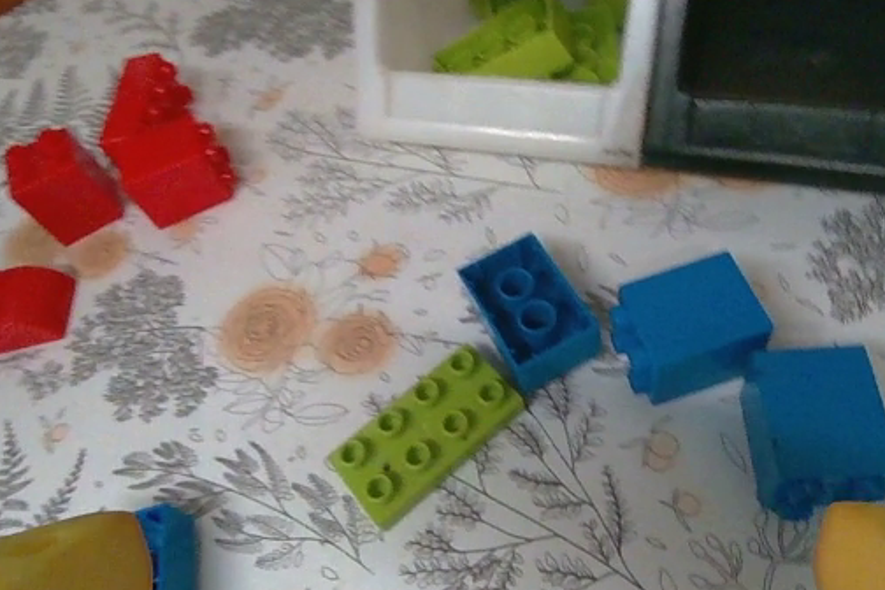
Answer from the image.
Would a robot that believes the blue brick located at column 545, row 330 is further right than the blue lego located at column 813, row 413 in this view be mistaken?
Yes.
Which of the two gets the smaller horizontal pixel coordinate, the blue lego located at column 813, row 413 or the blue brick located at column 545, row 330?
The blue brick.
